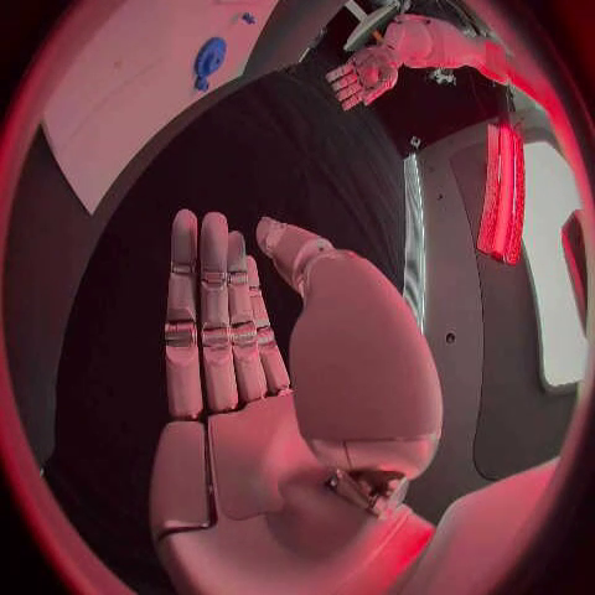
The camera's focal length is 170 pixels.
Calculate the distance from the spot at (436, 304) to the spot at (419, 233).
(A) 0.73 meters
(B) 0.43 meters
(A)
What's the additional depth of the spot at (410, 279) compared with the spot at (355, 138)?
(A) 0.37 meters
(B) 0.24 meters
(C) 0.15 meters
(A)
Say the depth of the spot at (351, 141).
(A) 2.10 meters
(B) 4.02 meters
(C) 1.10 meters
(C)
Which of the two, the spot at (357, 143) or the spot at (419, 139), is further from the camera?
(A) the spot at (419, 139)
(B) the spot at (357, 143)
(A)
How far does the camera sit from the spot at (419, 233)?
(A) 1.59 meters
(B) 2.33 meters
(A)
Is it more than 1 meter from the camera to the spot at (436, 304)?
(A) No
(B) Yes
(B)
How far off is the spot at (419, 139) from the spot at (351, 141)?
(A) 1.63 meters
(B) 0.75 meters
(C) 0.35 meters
(A)
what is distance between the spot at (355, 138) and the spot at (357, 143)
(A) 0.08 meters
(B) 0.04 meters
(B)
